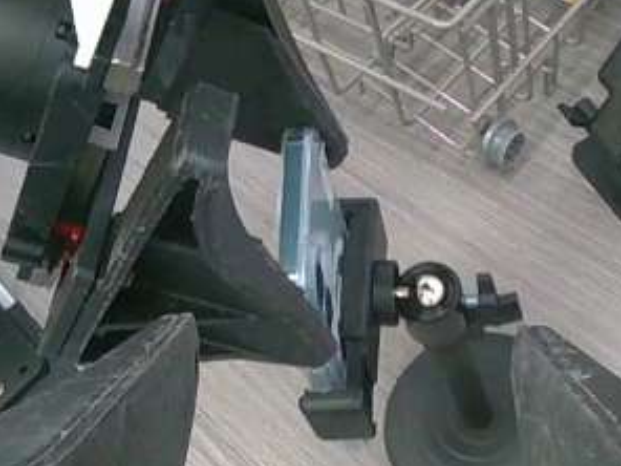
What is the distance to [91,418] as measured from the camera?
0.097m

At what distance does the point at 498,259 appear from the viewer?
1.697ft

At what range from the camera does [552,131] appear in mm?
554

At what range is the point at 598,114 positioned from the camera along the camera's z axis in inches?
19.19

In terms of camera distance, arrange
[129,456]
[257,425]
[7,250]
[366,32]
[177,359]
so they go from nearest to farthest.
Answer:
[129,456], [177,359], [7,250], [257,425], [366,32]

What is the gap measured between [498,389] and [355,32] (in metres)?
0.321

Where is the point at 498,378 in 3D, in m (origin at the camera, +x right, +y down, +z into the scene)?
(0.108, 0.084, 0.463)

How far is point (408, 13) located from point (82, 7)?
28.1 centimetres

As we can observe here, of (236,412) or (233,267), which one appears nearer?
(233,267)

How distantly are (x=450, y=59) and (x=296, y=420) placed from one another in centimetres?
29.0

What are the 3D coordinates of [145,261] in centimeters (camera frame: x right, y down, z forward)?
(-4.1, 0.7, 21.0)

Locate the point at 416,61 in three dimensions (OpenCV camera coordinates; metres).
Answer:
(0.081, -0.129, 0.619)

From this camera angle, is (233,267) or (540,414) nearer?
(540,414)

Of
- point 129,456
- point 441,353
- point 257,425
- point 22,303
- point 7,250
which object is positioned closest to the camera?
point 129,456

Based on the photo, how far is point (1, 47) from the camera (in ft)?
0.623

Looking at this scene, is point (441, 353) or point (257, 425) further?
point (257, 425)

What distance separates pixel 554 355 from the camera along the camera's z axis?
0.118 meters

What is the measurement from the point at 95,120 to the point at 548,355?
0.129 metres

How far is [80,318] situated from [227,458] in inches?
12.43

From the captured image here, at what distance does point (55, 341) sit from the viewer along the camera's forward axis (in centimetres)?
21.5

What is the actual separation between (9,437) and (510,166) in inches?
19.11

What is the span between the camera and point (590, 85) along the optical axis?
1.853 ft

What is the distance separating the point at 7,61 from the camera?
0.191 metres
